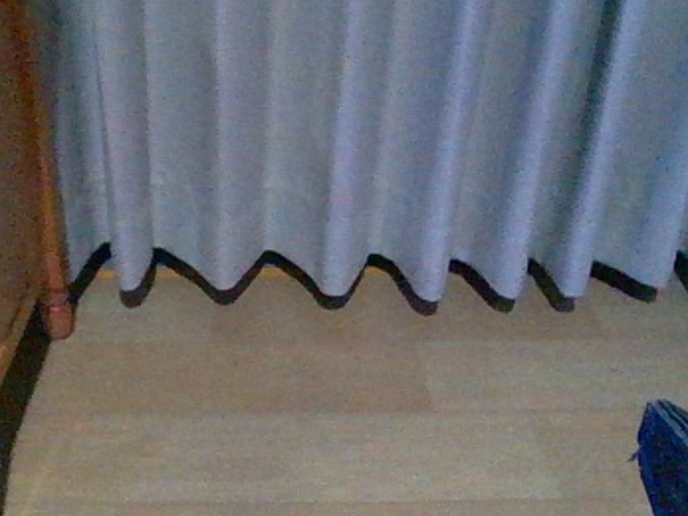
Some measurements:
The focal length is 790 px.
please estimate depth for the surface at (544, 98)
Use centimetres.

approx. 92.5 cm

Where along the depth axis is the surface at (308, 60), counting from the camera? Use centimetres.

approx. 90.8 cm

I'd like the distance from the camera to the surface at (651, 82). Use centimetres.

approx. 96.7 cm

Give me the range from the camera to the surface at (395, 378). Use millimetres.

approx. 957 mm

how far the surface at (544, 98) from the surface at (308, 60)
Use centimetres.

approx. 27.1 cm

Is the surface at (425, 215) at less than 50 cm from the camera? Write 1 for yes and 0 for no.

0

